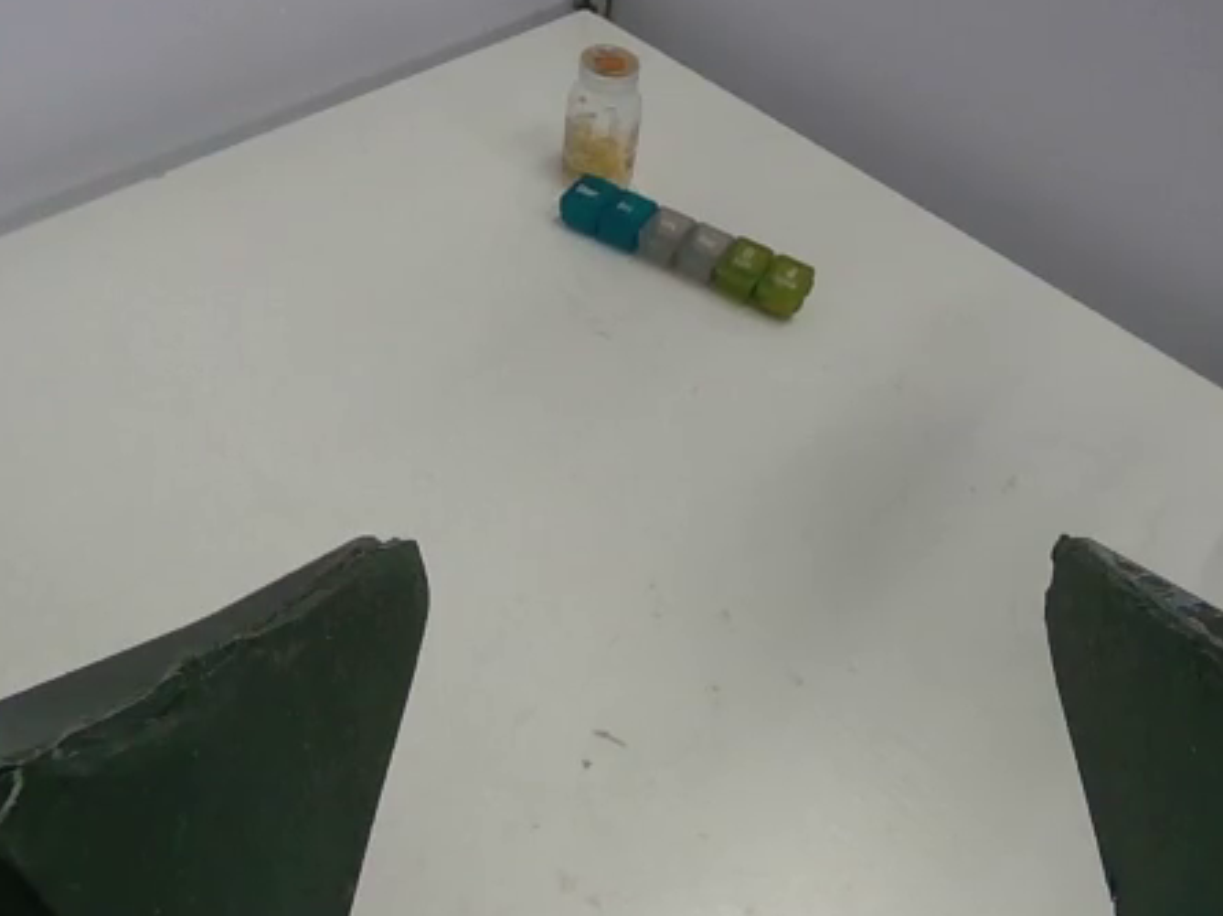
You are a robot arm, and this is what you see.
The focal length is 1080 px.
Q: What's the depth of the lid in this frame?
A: about 69.8 cm
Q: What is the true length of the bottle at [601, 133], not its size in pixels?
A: about 8.4 cm
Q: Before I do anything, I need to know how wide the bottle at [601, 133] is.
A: about 4.7 cm
